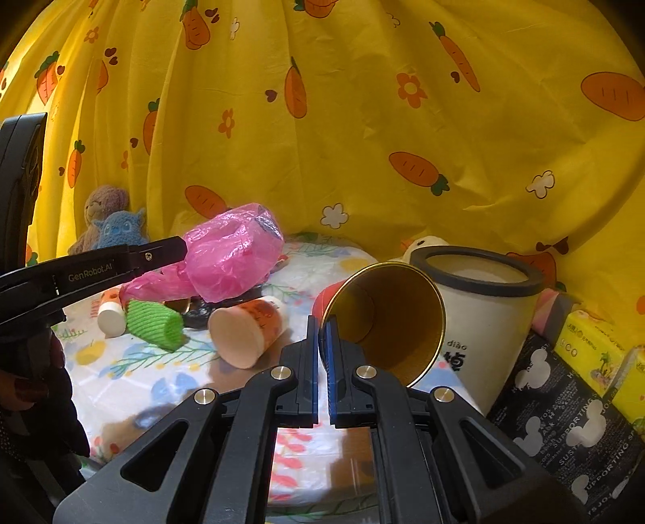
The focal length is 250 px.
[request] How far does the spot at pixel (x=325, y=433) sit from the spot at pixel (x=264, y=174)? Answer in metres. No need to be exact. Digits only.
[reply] 0.52
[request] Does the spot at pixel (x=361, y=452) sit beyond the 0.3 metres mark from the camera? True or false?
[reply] False
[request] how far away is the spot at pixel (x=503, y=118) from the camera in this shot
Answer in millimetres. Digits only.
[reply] 317
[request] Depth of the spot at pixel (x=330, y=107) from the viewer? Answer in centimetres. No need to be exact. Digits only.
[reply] 54
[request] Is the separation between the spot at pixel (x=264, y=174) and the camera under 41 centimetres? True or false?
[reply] False
